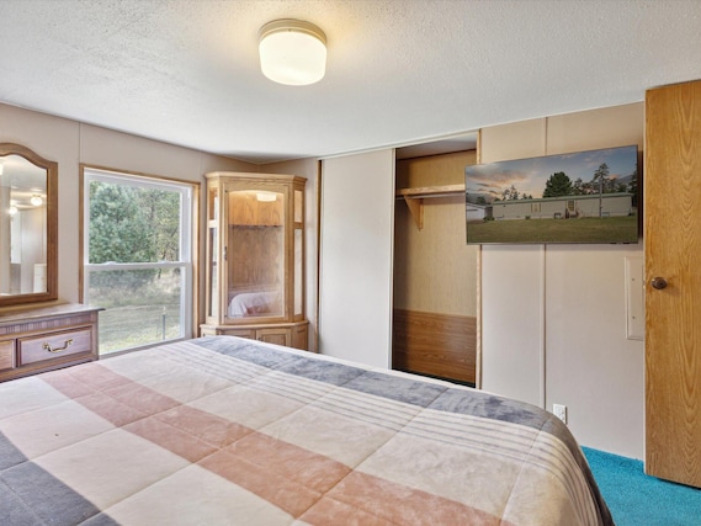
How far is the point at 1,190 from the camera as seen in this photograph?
2.40m

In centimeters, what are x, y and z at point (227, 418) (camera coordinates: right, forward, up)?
(-41, 126, -51)

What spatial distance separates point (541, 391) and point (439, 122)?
6.73ft

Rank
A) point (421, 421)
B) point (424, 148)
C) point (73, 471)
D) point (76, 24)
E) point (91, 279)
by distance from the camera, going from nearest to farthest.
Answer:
point (73, 471) → point (421, 421) → point (76, 24) → point (91, 279) → point (424, 148)

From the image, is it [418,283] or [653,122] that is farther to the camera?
[418,283]

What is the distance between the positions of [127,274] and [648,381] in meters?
3.73

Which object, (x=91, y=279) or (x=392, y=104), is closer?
(x=392, y=104)

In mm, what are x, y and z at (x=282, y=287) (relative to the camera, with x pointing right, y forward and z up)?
(-679, 3805, -246)

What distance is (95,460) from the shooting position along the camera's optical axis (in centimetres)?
99

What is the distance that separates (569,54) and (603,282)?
145 cm

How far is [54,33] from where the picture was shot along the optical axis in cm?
163

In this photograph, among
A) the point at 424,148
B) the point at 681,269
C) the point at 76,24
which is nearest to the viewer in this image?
the point at 76,24

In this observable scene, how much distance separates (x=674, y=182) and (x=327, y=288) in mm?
2735

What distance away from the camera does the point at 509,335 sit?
2837 millimetres

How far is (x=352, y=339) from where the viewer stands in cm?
367

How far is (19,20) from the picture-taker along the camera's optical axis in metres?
1.54

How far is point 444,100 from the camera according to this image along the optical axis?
7.82 ft

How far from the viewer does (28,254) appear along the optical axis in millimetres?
2520

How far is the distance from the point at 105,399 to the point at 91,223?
2.08 m

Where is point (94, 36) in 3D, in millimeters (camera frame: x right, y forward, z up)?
(-1118, 1649, 988)

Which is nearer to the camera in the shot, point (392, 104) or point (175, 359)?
point (175, 359)

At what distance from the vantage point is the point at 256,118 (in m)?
2.71

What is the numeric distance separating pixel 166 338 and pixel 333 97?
2554mm
